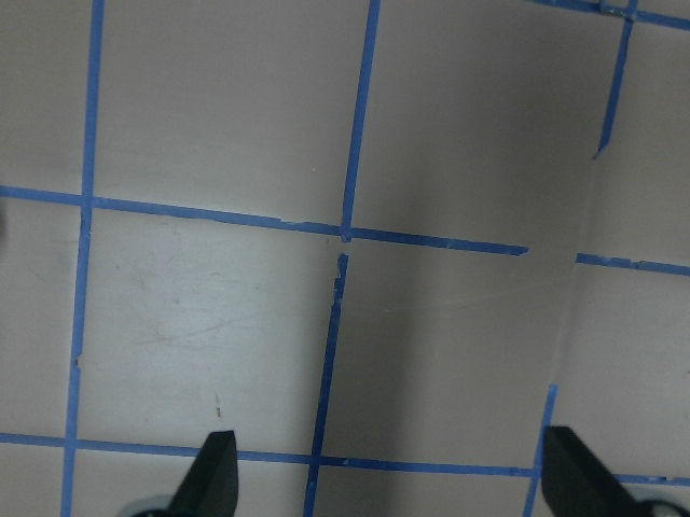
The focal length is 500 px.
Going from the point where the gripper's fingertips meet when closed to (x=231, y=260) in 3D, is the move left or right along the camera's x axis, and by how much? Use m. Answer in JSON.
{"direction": "left", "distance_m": 0.124}

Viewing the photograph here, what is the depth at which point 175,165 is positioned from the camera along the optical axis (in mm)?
458

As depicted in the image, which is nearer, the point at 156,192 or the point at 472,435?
the point at 156,192

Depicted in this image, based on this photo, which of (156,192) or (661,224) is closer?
(156,192)

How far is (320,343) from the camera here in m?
0.496

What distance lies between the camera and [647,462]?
55.3 cm

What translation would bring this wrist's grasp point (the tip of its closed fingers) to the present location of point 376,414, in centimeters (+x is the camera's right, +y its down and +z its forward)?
(1.7, 10.0, 35.3)

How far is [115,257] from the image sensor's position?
0.466m

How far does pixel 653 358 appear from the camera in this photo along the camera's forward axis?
534mm

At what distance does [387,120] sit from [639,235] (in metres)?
0.285

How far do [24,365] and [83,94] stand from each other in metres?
0.260

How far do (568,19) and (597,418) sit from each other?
40.8 cm

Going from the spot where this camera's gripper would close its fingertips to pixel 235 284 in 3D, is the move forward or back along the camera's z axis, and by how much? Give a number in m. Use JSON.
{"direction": "forward", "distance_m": 0.319}

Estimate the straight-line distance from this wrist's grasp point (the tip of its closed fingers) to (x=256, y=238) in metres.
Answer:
0.339

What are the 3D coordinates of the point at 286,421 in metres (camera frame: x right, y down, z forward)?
(-0.062, 0.163, 0.505)

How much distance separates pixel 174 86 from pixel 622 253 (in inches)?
18.36

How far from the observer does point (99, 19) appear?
43.4cm

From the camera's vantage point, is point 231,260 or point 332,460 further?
point 332,460

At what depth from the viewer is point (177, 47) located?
1.455 feet

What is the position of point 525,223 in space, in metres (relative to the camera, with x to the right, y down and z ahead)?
(0.177, -0.037, 0.498)

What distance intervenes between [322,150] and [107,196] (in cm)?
20.2

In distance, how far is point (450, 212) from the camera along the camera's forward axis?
0.489 meters

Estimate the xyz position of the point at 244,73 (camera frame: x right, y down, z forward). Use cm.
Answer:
(-9.4, -16.9, 45.2)

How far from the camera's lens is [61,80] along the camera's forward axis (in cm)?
43.8

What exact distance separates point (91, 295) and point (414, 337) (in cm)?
31.3
